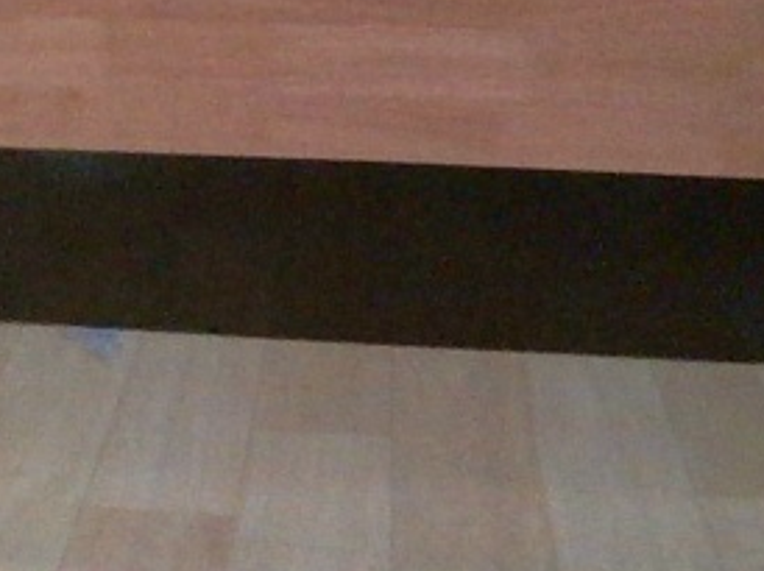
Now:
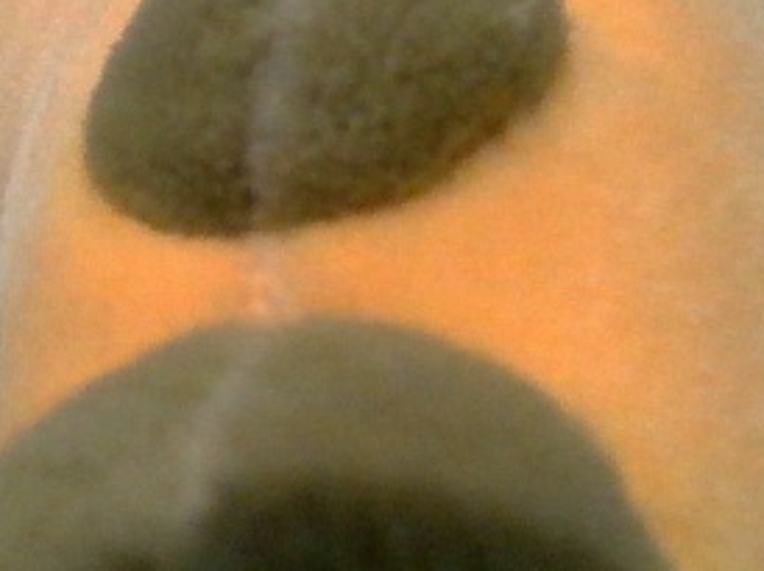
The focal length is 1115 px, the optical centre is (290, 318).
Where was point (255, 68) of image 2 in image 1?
out of view
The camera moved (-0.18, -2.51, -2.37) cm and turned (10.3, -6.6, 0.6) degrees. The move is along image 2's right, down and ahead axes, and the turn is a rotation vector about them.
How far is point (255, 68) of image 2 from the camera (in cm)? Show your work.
In image 1: out of view, so can't triangulate
Depth by eye ≈ 6.9 cm
